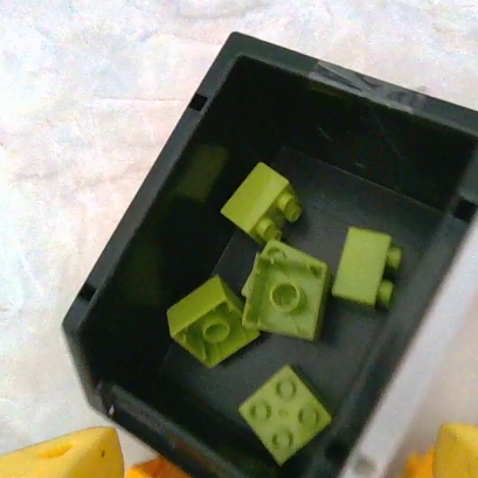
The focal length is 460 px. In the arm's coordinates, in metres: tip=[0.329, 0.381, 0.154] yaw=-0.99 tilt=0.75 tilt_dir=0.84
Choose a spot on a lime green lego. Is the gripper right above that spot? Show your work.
Lime green lego: at (281, 411)
Spot straight below the gripper: (319, 429)
Gap right in the image: about -0.026 m
Gap up in the image: about 0.004 m
Image right, in the arm's axes = (cos(yaw), sin(yaw)) = (cos(-0.99), sin(-0.99)) = (0.549, -0.836)
Image up, in the arm's axes = (-sin(yaw), cos(yaw)) = (0.836, 0.549)
Move = gap right * image right + gap up * image up = -0.026 * (0.549, -0.836) + 0.004 * (0.836, 0.549) = (-0.011, 0.024) m
Goal = tip + move = (0.329, 0.381) + (-0.011, 0.024) = (0.318, 0.405) m
Length of the move = sqrt((-0.011)^2 + 0.024^2) = 0.026 m
Lined up (within 0.02 m)? 0.026 >= 0.02, so no
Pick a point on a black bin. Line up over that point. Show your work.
Black bin: at (382, 157)
Spot straight below the gripper: (319, 429)
Gap right in the image: about 0.027 m
Gap up in the image: about 0.115 m
Image right, in the arm's axes = (cos(yaw), sin(yaw)) = (cos(-0.99), sin(-0.99)) = (0.549, -0.836)
Image up, in the arm's axes = (-sin(yaw), cos(yaw)) = (0.836, 0.549)
Move = gap right * image right + gap up * image up = 0.027 * (0.549, -0.836) + 0.115 * (0.836, 0.549) = (0.111, 0.041) m
Goal = tip + move = (0.329, 0.381) + (0.111, 0.041) = (0.440, 0.422) m
Length of the move = sqrt(0.111^2 + 0.041^2) = 0.118 m
Lined up before the move (within 0.02 m)? 0.118 >= 0.02, so no
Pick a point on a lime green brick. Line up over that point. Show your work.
Lime green brick: at (265, 201)
Spot straight below the gripper: (319, 429)
Gap right in the image: about -0.028 m
Gap up in the image: about 0.101 m
Image right, in the arm's axes = (cos(yaw), sin(yaw)) = (cos(-0.99), sin(-0.99)) = (0.549, -0.836)
Image up, in the arm's axes = (-sin(yaw), cos(yaw)) = (0.836, 0.549)
Move = gap right * image right + gap up * image up = -0.028 * (0.549, -0.836) + 0.101 * (0.836, 0.549) = (0.069, 0.079) m
Goal = tip + move = (0.329, 0.381) + (0.069, 0.079) = (0.398, 0.460) m
Length of the move = sqrt(0.069^2 + 0.079^2) = 0.105 m
Lined up before the move (within 0.02 m)? 0.105 >= 0.02, so no
